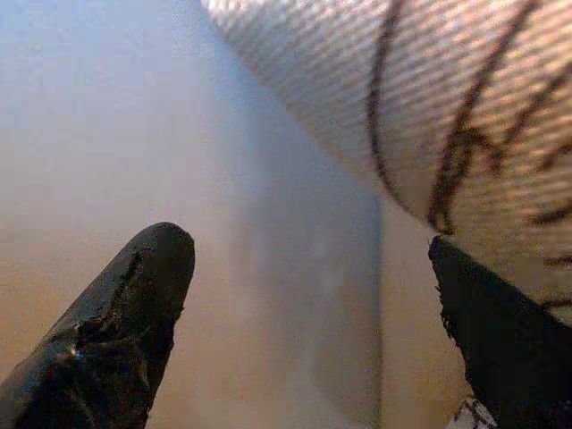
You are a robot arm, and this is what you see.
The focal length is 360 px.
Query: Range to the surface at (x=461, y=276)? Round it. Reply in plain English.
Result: It's 0.09 m away.
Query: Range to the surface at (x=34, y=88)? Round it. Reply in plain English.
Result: It's 0.21 m away.
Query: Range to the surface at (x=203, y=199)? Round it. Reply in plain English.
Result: It's 0.28 m away.
